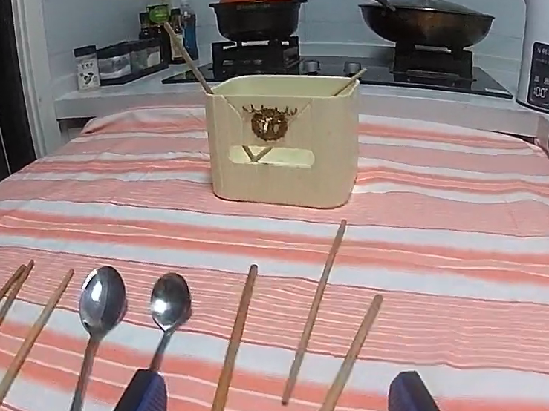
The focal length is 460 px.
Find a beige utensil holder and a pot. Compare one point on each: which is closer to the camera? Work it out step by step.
Beige utensil holder: pixel (284, 138), depth ~ 47.2 cm
Pot: pixel (258, 14), depth ~ 97.5 cm
Depths: 47.2 < 97.5
Answer: beige utensil holder
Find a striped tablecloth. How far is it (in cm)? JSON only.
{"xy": [469, 262], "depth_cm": 39.3}
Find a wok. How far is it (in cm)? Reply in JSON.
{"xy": [426, 24], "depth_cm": 83.6}
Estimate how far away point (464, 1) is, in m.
1.098
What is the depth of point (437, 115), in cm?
75.1
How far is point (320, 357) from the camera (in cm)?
30.4
